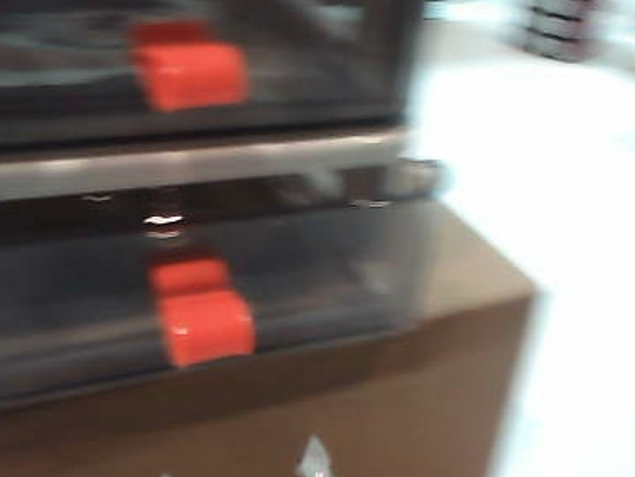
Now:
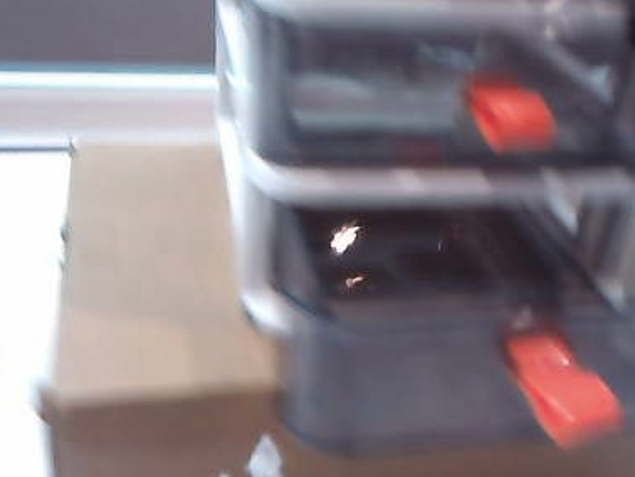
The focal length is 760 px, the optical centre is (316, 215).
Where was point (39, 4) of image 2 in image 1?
out of view
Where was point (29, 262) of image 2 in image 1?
out of view
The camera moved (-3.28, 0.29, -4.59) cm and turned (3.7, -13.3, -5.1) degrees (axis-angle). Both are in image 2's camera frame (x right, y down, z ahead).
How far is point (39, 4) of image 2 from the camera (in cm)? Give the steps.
In image 1: out of view, so can't triangulate
Depth ≈ 61.2 cm
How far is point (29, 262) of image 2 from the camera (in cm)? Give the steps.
In image 1: out of view, so can't triangulate
Depth ≈ 43.3 cm
